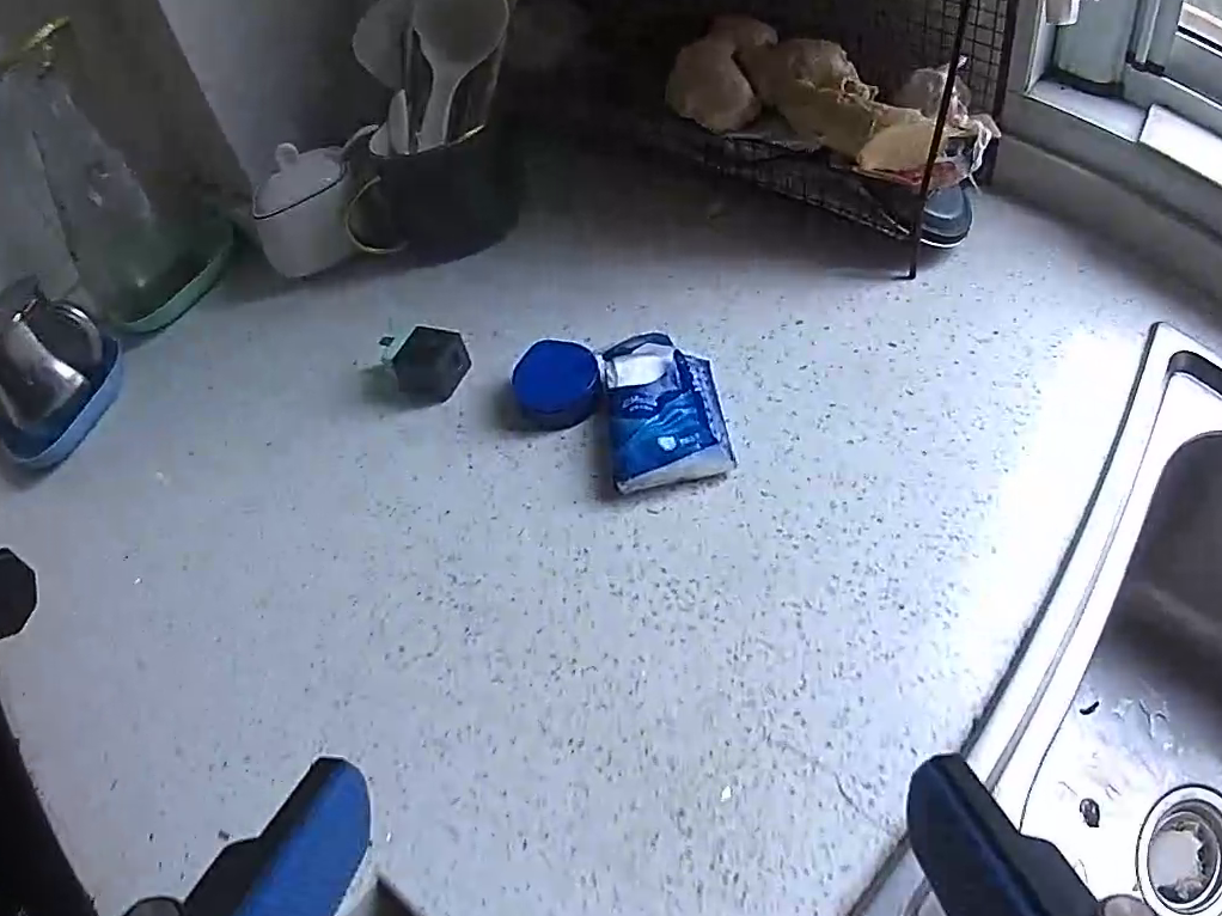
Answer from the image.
Prompt: Is the blue tissue pack too wide for a parallel gripper with a 70 millimetres stroke? Format: JSON
Response: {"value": false}

Prompt: Is the round blue plastic cap at pixel (558,376) too wide relative to a 20 millimetres gripper opening? Format: JSON
Response: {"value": true}

